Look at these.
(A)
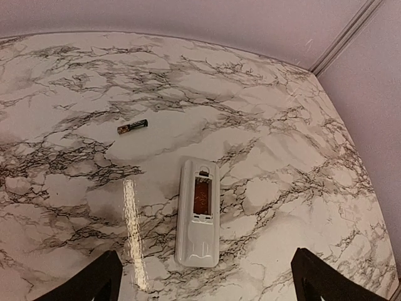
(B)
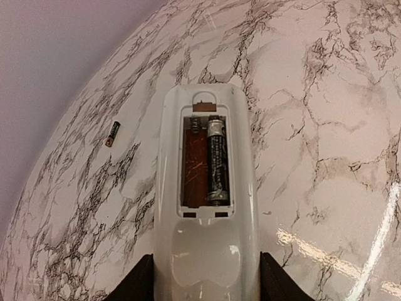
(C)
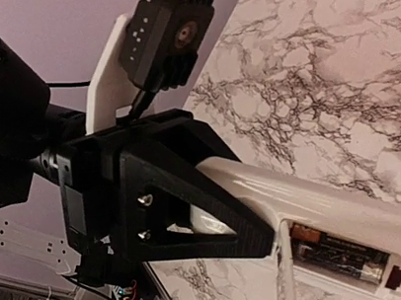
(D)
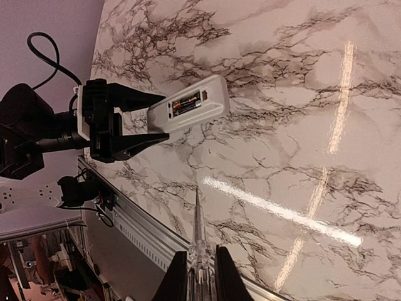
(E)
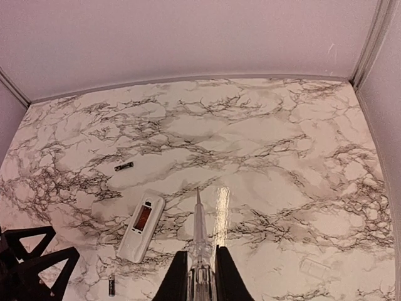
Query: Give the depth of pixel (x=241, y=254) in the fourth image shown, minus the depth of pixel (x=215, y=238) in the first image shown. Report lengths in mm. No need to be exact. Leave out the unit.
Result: 95
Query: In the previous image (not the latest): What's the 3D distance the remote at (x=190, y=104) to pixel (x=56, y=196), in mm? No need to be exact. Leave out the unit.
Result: 482
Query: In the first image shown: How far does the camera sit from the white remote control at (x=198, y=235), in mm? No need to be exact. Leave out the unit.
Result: 220
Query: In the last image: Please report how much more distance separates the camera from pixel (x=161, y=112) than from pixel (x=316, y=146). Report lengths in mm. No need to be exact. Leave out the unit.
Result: 114
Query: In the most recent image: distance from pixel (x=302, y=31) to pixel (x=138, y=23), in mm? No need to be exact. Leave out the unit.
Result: 389
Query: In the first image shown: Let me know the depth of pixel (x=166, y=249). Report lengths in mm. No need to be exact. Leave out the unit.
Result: 219
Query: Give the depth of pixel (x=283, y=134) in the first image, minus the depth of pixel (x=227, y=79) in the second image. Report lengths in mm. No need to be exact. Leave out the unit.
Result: 110
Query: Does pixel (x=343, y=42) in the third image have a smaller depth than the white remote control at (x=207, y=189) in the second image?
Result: no
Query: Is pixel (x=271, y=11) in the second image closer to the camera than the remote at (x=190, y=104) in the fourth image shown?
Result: no
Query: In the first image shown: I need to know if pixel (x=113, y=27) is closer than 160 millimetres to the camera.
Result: no
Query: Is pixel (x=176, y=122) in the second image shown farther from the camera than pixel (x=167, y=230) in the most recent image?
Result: no
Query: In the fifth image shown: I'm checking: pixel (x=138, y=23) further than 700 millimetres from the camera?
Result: no
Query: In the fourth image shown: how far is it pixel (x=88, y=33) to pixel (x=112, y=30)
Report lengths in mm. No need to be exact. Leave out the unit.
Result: 200
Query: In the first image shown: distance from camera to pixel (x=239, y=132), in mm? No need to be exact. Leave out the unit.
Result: 345
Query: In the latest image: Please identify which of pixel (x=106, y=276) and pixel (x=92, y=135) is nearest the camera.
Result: pixel (x=106, y=276)
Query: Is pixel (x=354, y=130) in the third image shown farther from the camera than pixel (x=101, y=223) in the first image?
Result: yes
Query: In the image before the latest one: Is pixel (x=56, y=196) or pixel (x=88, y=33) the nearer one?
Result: pixel (x=56, y=196)
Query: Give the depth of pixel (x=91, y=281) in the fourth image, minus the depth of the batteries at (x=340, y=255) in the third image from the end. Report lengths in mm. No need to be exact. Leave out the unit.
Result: 1950
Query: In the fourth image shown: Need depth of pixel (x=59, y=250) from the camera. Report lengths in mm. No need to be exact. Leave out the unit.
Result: 1195
